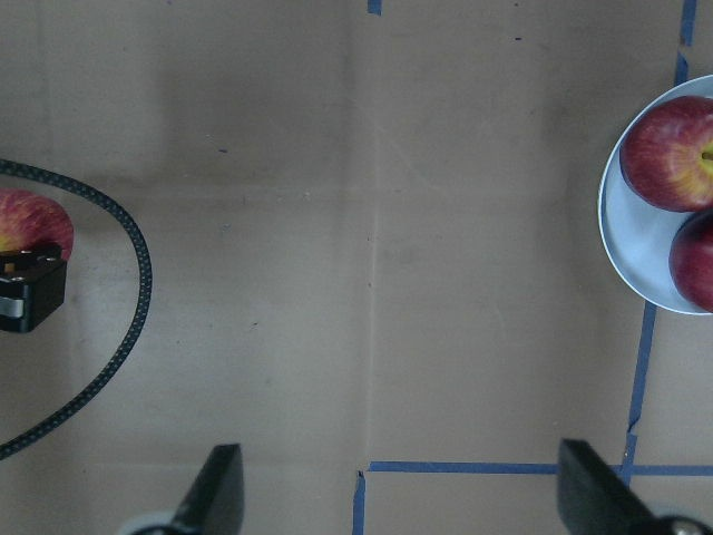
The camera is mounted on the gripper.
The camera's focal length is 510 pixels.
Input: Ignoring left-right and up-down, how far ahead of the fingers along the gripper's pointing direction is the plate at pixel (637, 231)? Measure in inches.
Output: Roughly 10.1 inches.
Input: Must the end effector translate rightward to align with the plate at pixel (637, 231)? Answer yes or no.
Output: Yes.
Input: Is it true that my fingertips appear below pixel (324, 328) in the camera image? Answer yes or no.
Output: Yes.
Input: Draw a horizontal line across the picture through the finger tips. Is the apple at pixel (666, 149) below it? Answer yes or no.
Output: No.
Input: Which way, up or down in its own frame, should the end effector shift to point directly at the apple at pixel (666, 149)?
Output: Move up.
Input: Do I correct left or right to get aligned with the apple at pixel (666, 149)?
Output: The apple at pixel (666, 149)? right.
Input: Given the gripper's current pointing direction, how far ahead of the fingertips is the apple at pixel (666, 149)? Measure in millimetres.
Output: Approx. 188 millimetres.
